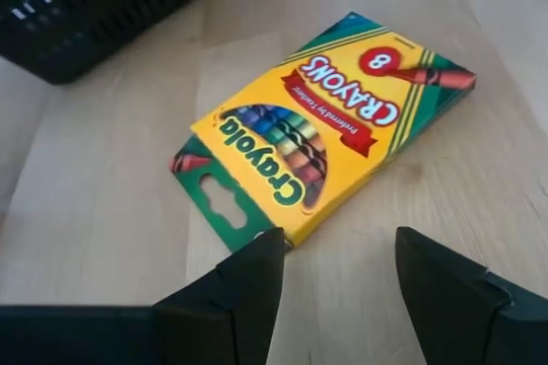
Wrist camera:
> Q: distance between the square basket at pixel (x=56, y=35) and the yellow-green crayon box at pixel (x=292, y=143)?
Approx. 16.5cm.
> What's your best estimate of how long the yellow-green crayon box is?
Approx. 11.4cm.
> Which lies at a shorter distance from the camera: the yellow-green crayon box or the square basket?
The yellow-green crayon box.
